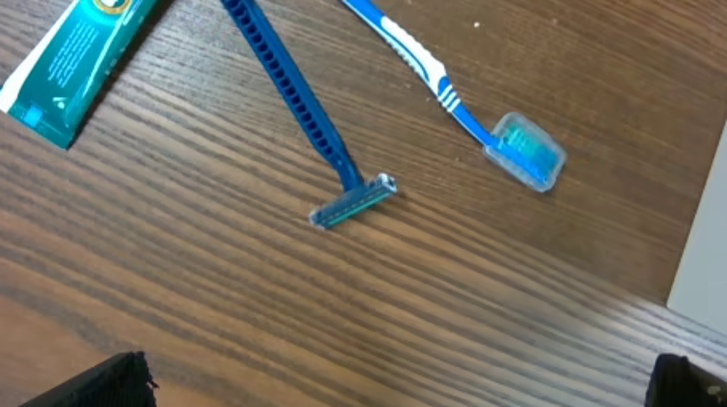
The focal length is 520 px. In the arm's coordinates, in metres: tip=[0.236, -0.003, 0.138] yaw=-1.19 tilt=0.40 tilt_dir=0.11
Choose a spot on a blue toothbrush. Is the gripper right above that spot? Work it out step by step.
Blue toothbrush: pixel (523, 149)
Where the gripper would land: (362, 245)
Gap right in the image ≈ 0.072 m
Gap up in the image ≈ 0.046 m
Image right, in the arm's axes = (cos(yaw), sin(yaw)) = (cos(-1.19), sin(-1.19)) = (0.372, -0.928)
Image up, in the arm's axes = (-sin(yaw), cos(yaw)) = (0.928, 0.372)
Move = gap right × image right + gap up × image up = 0.072 × (0.372, -0.928) + 0.046 × (0.928, 0.372) = (0.069, -0.050) m
New position = tip + move = (0.236, -0.003) + (0.069, -0.050) = (0.305, -0.053) m
Length of the move = √(0.069² + (-0.050)²) = 0.085 m
Lined up (within 0.02 m)? 0.085 ≥ 0.02, so no
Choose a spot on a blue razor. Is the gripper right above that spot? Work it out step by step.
Blue razor: pixel (363, 193)
Where the gripper would land: (362, 245)
Gap right in the image ≈ -0.002 m
Gap up in the image ≈ 0.025 m
Image right, in the arm's axes = (cos(yaw), sin(yaw)) = (cos(-1.19), sin(-1.19)) = (0.372, -0.928)
Image up, in the arm's axes = (-sin(yaw), cos(yaw)) = (0.928, 0.372)
Move = gap right × image right + gap up × image up = -0.002 × (0.372, -0.928) + 0.025 × (0.928, 0.372) = (0.022, 0.011) m
New position = tip + move = (0.236, -0.003) + (0.022, 0.011) = (0.258, 0.008) m
Length of the move = √(0.022² + 0.011²) = 0.025 m
Lined up (within 0.02 m)? 0.025 ≥ 0.02, so no
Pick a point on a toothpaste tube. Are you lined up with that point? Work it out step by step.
Toothpaste tube: pixel (47, 91)
Where the gripper would land: (362, 245)
Gap right in the image ≈ -0.133 m
Gap up in the image ≈ 0.067 m
Image right, in the arm's axes = (cos(yaw), sin(yaw)) = (cos(-1.19), sin(-1.19)) = (0.372, -0.928)
Image up, in the arm's axes = (-sin(yaw), cos(yaw)) = (0.928, 0.372)
Move = gap right × image right + gap up × image up = -0.133 × (0.372, -0.928) + 0.067 × (0.928, 0.372) = (0.013, 0.148) m
New position = tip + move = (0.236, -0.003) + (0.013, 0.148) = (0.249, 0.145) m
Length of the move = √(0.013² + 0.148²) = 0.149 m
Lined up (within 0.02 m)? 0.149 ≥ 0.02, so no
